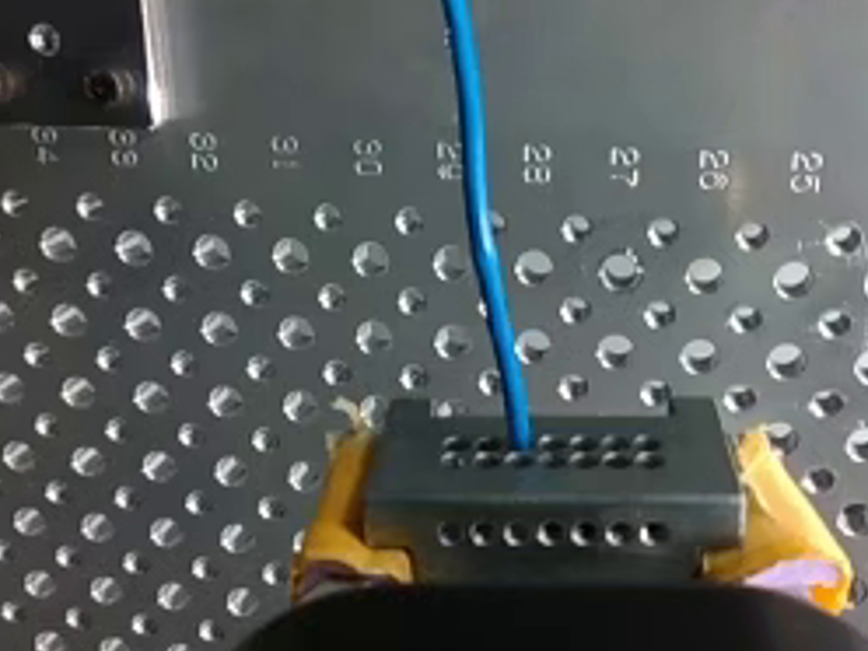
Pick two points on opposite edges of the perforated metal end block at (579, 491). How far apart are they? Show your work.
Actual span ~ 4.0 cm
Endpoints: (369, 491), (740, 491)
Span in the image = 740 - 369 = 371 px
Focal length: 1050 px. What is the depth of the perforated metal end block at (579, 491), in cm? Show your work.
Distance = focal length * actual span / span in the image = 1050 * 4.0 / 371 = 11.3 cm
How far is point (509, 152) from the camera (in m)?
0.241
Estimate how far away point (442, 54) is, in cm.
23.6
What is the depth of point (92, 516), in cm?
29.1
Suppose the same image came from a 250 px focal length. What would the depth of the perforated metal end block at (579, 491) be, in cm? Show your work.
Distance = focal length * actual span / span in the image = 250 * 4.0 / 371 = 2.7 cm
